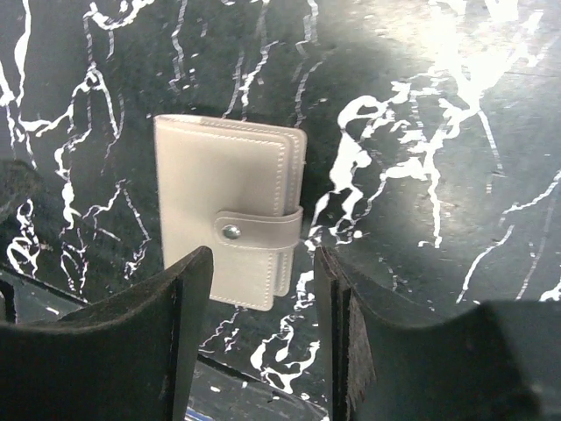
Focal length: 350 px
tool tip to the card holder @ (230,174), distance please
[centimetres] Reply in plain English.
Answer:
Straight-line range from the fingertips to the card holder @ (230,174): 4.9 cm.
